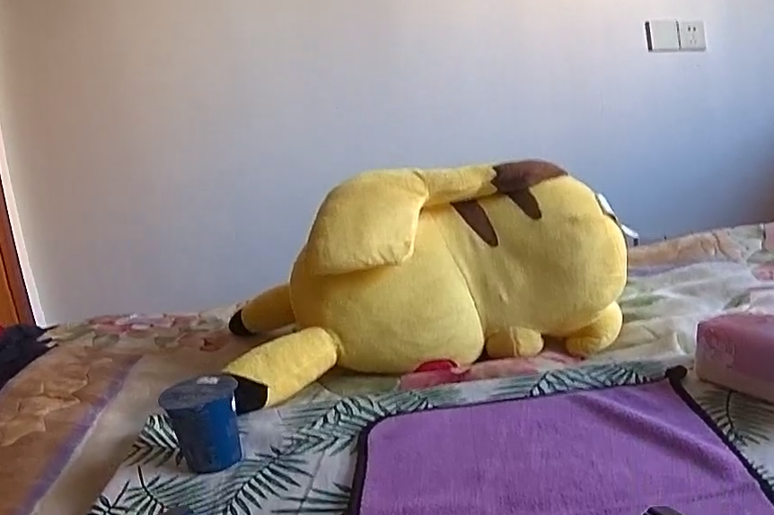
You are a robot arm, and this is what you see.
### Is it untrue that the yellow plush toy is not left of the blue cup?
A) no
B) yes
A) no

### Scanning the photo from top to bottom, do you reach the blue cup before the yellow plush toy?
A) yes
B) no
B) no

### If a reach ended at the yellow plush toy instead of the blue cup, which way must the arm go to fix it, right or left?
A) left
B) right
A) left

